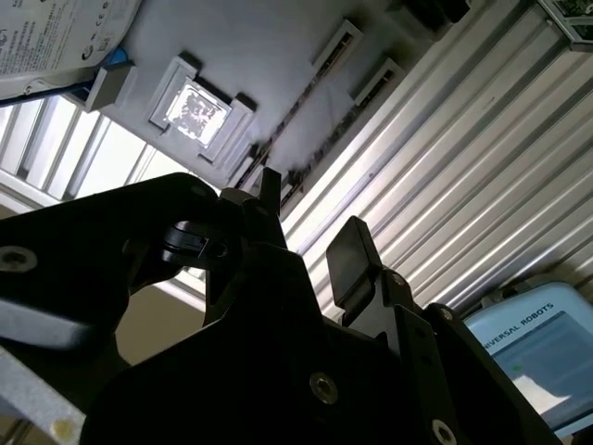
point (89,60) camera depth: 22 cm
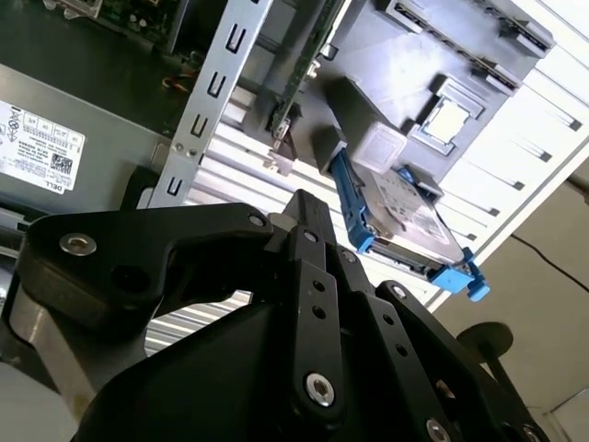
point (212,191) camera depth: 39 cm
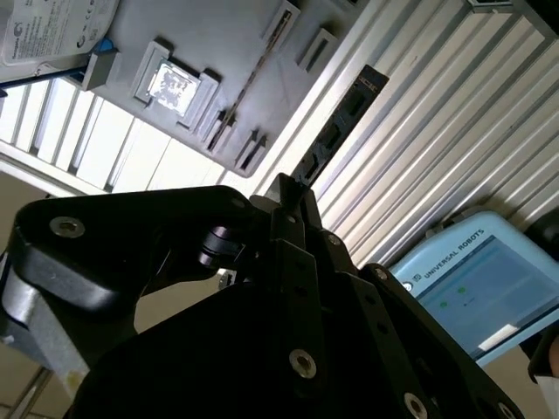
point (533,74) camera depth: 31 cm
